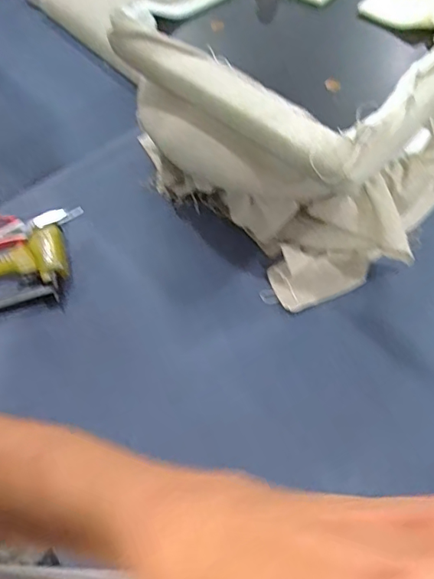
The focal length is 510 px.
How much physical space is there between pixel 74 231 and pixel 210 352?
0.33 metres

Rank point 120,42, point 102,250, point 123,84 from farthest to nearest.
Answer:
point 123,84 > point 102,250 > point 120,42

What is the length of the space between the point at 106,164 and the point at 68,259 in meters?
0.21

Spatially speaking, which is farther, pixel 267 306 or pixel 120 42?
pixel 267 306

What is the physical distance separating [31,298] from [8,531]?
0.59m

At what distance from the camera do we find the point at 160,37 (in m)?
0.69

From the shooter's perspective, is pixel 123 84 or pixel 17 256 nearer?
pixel 17 256

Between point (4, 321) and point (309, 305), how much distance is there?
0.47 m

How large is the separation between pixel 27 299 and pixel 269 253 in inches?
14.99

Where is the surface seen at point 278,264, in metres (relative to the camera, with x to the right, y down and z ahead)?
(0.096, -0.040, 0.795)

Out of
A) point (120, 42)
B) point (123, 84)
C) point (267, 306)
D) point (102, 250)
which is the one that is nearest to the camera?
point (120, 42)

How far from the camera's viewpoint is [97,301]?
0.82 m

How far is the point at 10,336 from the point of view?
0.82 meters

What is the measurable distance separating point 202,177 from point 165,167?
0.319 feet

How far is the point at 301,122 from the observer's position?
2.057 feet

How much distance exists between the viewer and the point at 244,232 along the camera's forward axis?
833mm

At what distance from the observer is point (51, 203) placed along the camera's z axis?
0.95 metres

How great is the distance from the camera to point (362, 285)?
31.19 inches

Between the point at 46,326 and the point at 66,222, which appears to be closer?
the point at 46,326

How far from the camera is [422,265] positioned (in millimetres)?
791

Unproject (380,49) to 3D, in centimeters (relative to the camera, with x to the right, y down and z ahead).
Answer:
(25.8, -37.9, 76.4)

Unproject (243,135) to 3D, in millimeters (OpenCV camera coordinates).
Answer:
(37, -215, 696)

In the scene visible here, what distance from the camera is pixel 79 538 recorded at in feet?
0.71
